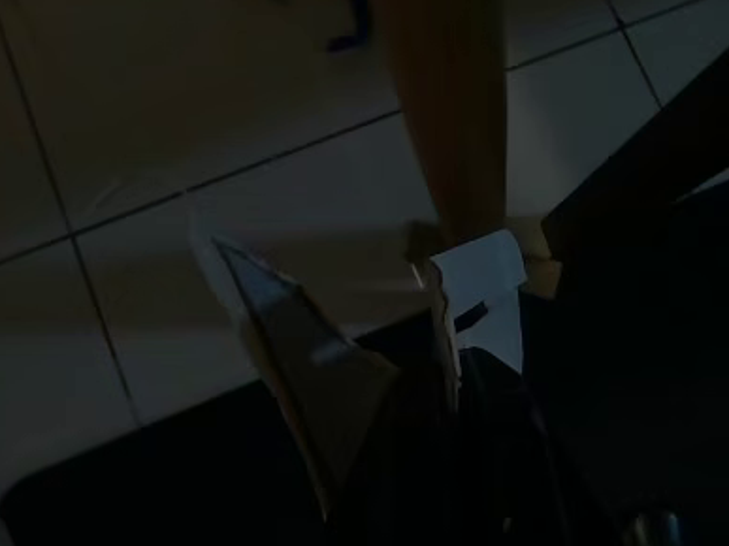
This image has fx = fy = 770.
How far is the point at (127, 432) to the tiled floor seen at (10, 110) (mm)? Digits only.
363
Depth reading at the tiled floor seen at (10, 110) (mm)? Digits only.
793
What's the 3D distance the point at (667, 53) to the point at (132, 98) (mm)? Digits only.
563
How far is the point at (132, 98) from me, looking through this camera (mm)? Digits only.
793
Tell me how far into the scene the point at (667, 53) sits, measured from the camera. Measure in mm. Digits only.
798
If you measured straight from the point at (102, 46) to the point at (93, 243) with a ruler, what would you get (mm)? Digits only.
219
distance from the point at (447, 413) to the point at (49, 100) (mm)? Digits only.
804
